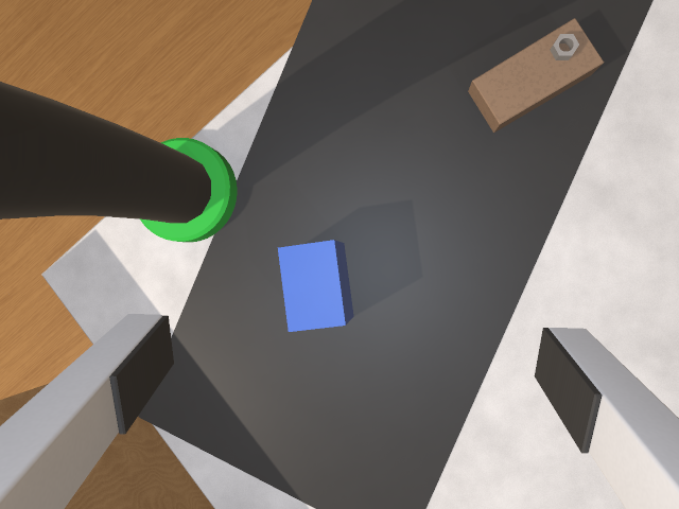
(1) What distance is the nut seen at 567,40 from the camera at?
Solution: It's roughly 35.0 cm from the lens.
(2) Tell me if the point at 352,298 is farther away than the block seen at 315,285. Reply YES or NO.
Solution: YES
(3) How much distance separates the camera from the box seen at 533,77?
Solution: Roughly 35.7 cm from the viewpoint.
(4) Compute the norm of the vector from the nut seen at 567,40 to the block seen at 315,285.
Solution: About 26.3 cm.
(5) distance the box seen at 533,77 and the point at 232,294
Solution: Just about 30.1 cm.
(6) Let me know the depth of the point at 455,68.
Solution: 38.9 cm.
(7) I need the actual distance from the point at 352,298 to the point at 455,68, not the on-screen one.
Solution: Estimated: 21.1 cm.
